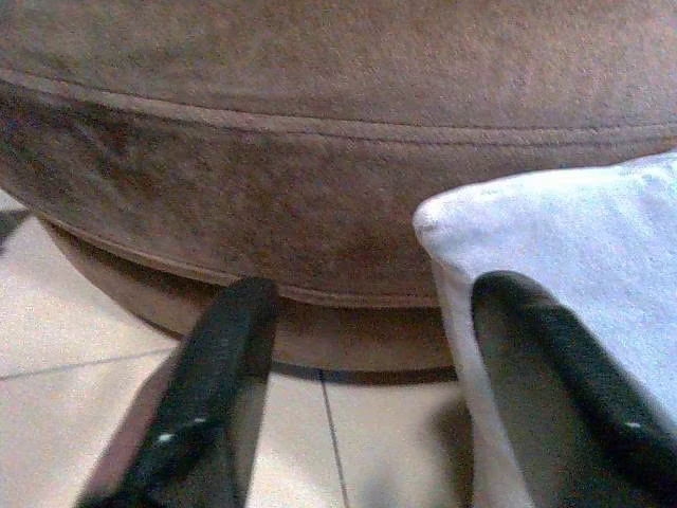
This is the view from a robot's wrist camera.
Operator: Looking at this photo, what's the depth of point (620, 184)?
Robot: 0.136 m
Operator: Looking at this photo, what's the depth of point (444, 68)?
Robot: 0.162 m
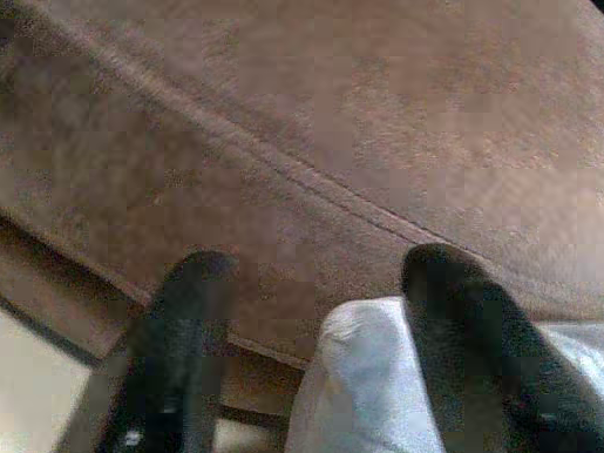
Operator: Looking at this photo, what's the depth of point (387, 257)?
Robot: 0.168 m
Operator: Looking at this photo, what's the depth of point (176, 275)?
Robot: 0.087 m
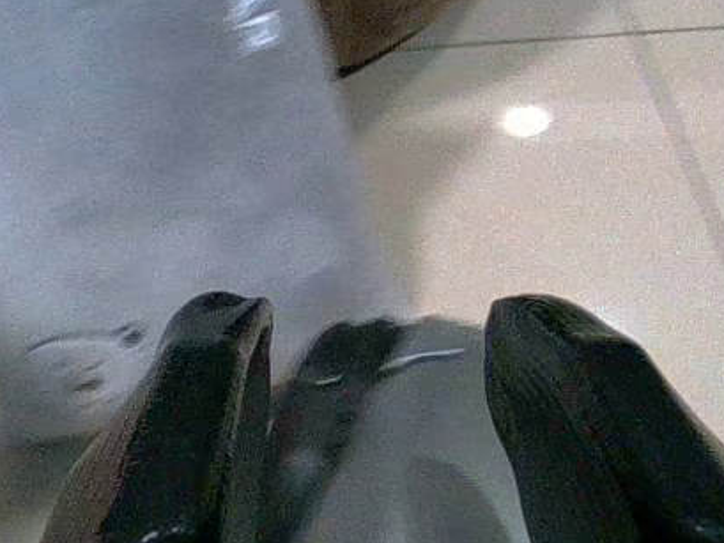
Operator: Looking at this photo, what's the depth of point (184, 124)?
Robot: 0.311 m
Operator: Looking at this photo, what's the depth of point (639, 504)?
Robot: 0.062 m
